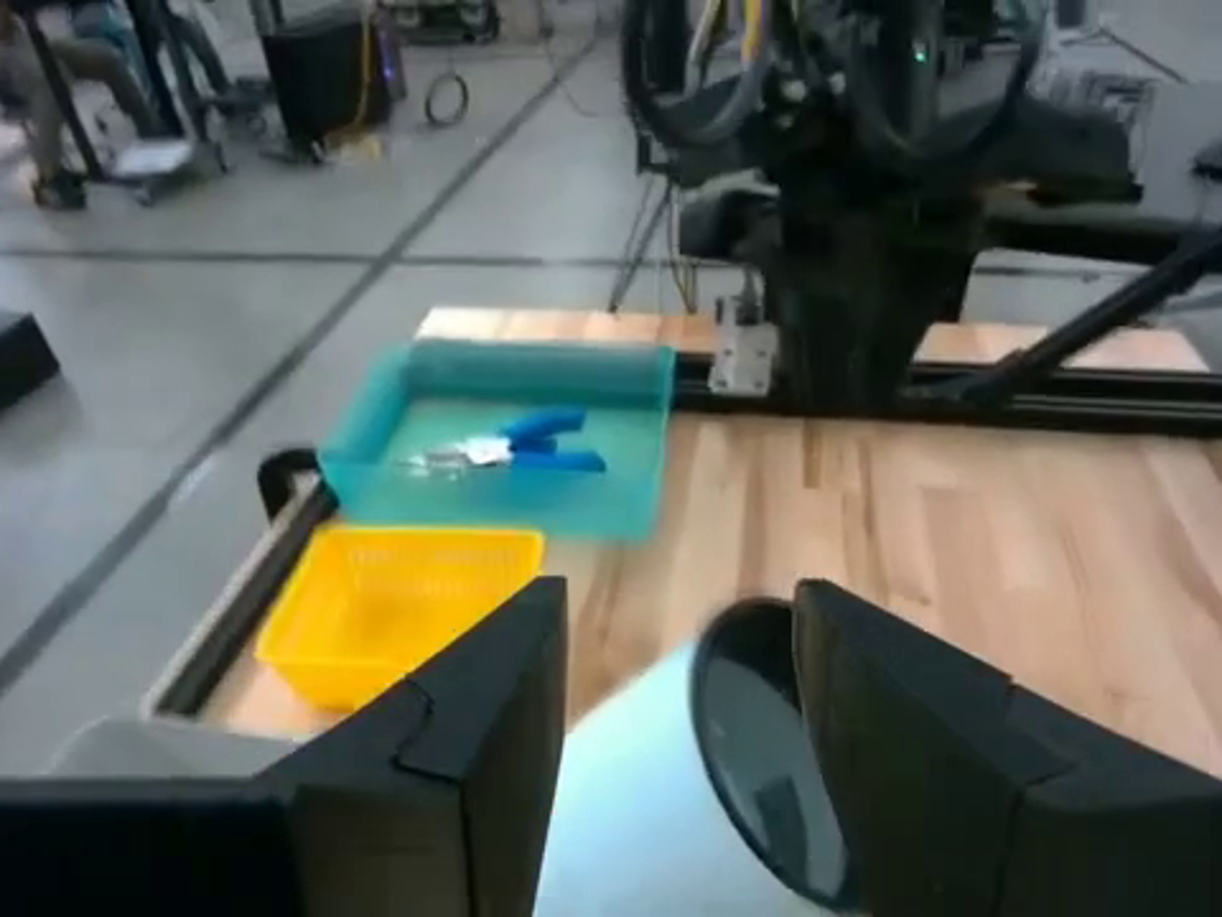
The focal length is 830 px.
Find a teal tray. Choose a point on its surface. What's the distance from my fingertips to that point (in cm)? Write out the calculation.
Where the fingertips would meet: at (681, 611), depth ≈ 11.0 cm
Teal tray: at (449, 390), depth ≈ 83.2 cm
Forward = object depth - fingertip depth = 83.2 - 11.0 = 72.2 cm
Right of the fingertips ≈ -16.7 cm
Down from the fingertips ≈ -9.6 cm
Distance = √(forward² + right² + down²) = √(72.2² + (-16.7)² + (-9.6)²) = 74.7 cm
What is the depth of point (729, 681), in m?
0.34
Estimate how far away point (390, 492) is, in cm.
66.9
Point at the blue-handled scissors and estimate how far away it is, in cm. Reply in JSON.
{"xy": [523, 447], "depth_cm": 72.7}
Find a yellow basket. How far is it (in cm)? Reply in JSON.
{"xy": [390, 587], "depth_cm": 61.5}
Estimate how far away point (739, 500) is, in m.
0.68
